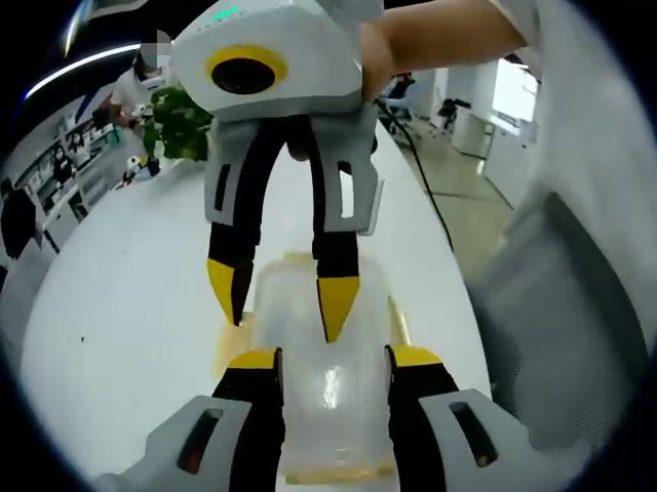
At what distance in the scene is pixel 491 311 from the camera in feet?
0.724

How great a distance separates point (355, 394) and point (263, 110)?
0.725 feet

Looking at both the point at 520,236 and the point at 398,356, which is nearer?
the point at 398,356

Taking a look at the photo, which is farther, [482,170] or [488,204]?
[482,170]

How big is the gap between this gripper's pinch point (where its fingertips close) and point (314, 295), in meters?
0.121

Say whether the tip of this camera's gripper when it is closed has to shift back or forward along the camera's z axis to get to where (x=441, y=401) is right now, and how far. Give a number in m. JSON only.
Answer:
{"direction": "back", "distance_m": 0.073}

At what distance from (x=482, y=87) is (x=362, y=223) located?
410.8 cm

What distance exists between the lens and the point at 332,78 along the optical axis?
0.216 feet

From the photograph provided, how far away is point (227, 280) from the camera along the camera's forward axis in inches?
4.75

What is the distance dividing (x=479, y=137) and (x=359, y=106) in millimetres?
3789

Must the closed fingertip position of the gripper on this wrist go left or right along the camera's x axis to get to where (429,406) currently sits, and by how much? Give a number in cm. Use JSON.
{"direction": "right", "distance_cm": 3.3}

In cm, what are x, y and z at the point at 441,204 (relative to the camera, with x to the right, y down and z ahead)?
(102.7, -40.0, 186.8)

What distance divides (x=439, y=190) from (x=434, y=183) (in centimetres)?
12.5

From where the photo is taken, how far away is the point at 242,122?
3.84 inches

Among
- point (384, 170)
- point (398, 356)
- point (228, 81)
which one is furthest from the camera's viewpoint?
point (384, 170)

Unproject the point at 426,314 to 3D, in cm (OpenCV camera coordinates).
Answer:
(10.5, 7.7, 22.4)

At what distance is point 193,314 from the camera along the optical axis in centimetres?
21.6

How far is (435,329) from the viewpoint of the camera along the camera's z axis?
0.209 metres

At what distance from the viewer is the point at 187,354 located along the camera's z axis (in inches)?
7.06

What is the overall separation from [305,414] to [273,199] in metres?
0.347

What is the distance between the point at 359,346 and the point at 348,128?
0.624ft

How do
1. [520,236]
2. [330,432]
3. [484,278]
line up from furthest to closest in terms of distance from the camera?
[484,278], [520,236], [330,432]

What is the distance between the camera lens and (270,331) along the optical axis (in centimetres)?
21.0

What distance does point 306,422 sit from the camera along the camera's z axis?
14.4 centimetres

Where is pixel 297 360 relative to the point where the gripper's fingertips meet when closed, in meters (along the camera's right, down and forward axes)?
(-0.033, 0.060, 0.065)

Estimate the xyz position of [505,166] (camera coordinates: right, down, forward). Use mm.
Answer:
(2115, -986, 1928)

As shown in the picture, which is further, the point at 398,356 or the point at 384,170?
the point at 384,170
